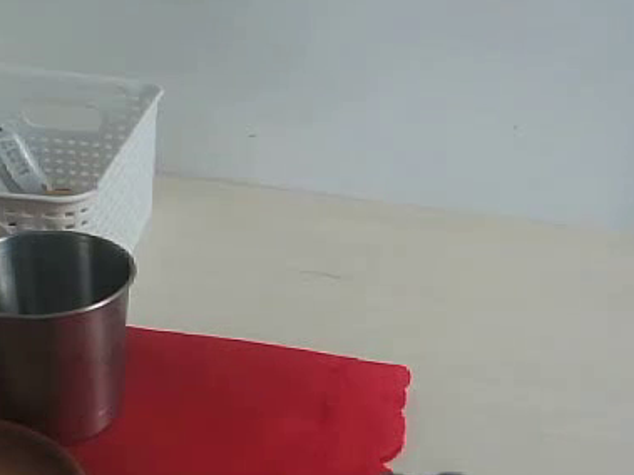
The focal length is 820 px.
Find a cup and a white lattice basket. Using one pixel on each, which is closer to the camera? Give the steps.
Cup: at (42, 296), depth ≈ 41.0 cm
White lattice basket: at (87, 127), depth ≈ 61.5 cm
Compare the depths: 41.0 < 61.5
Closer to the camera: cup
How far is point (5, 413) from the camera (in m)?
0.378
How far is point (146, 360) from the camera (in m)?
0.441
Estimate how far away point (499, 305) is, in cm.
57.5
